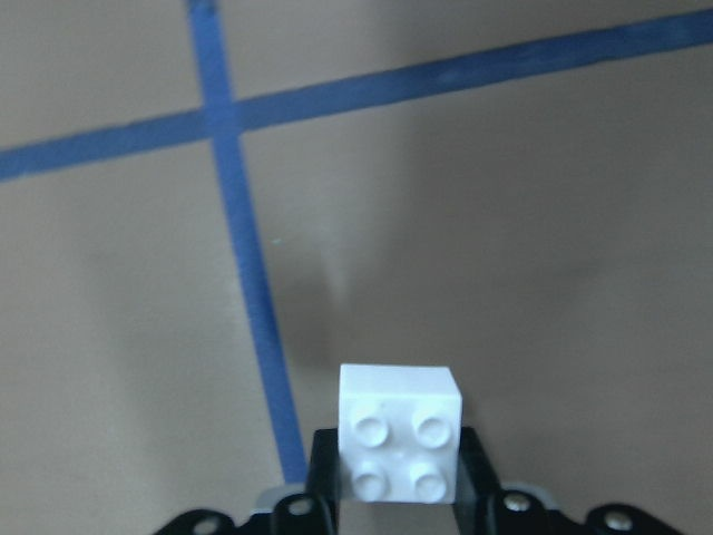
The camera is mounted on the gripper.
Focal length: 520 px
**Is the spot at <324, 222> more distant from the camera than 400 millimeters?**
nope

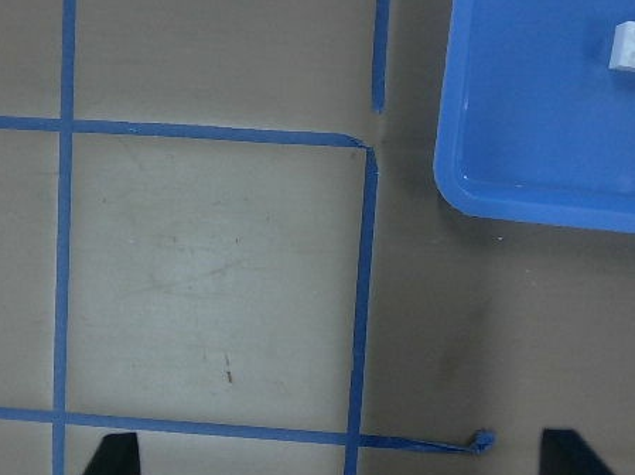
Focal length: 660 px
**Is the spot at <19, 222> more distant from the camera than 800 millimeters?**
nope

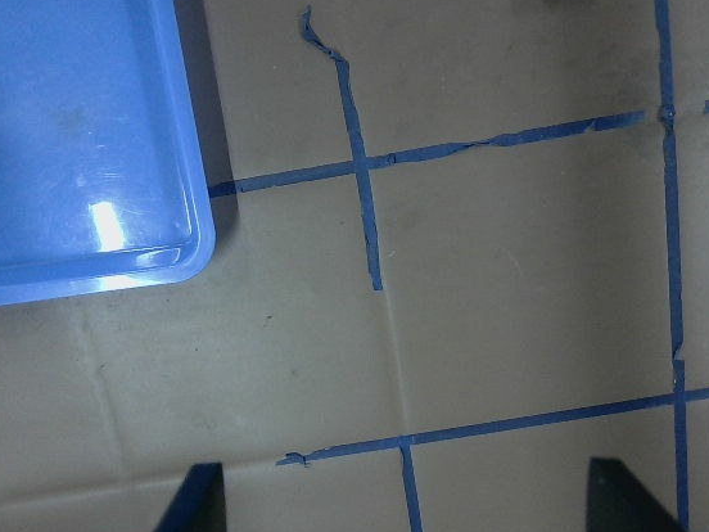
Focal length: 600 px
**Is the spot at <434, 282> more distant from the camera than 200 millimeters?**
yep

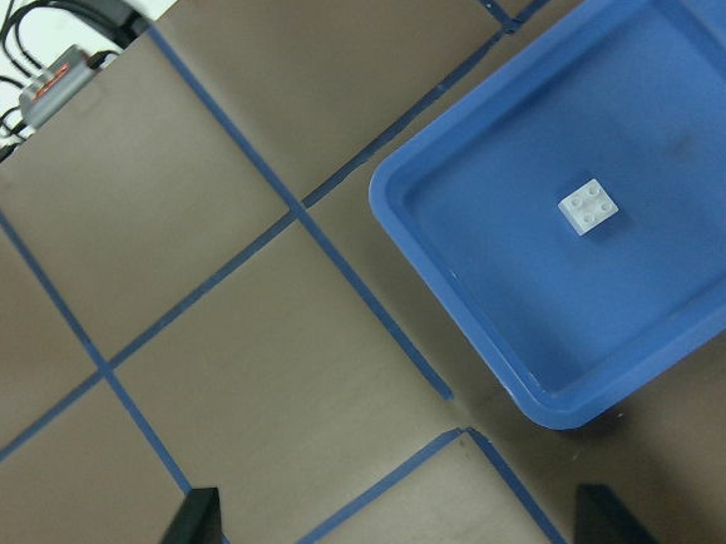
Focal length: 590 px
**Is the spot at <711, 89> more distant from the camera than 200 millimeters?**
yep

